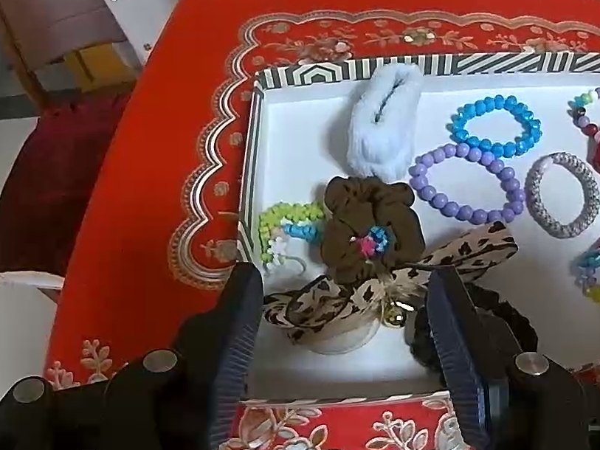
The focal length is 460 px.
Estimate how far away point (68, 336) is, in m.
0.242
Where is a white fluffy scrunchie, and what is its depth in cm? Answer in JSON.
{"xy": [383, 115], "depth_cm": 27.1}
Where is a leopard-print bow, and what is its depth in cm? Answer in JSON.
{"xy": [325, 318], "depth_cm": 20.3}
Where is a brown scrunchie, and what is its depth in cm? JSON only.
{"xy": [358, 204], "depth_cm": 26.1}
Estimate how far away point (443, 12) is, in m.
0.411
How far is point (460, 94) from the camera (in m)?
0.338
